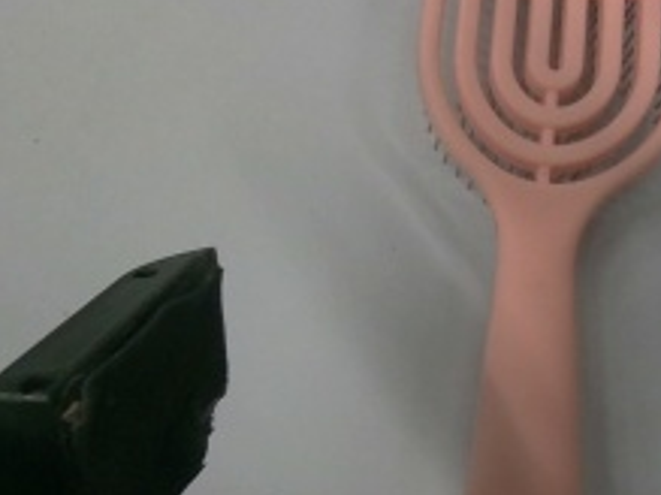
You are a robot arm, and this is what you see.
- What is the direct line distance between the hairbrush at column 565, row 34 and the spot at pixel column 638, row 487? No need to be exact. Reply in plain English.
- A string stretched from the hairbrush at column 565, row 34 to the spot at pixel column 638, row 487 would measure 12 cm.
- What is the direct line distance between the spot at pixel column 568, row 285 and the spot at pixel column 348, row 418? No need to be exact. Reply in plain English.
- A string stretched from the spot at pixel column 568, row 285 to the spot at pixel column 348, row 418 would measure 7 cm.
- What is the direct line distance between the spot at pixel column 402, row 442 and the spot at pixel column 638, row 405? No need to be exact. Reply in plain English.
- A string stretched from the spot at pixel column 402, row 442 to the spot at pixel column 638, row 405 would measure 6 cm.
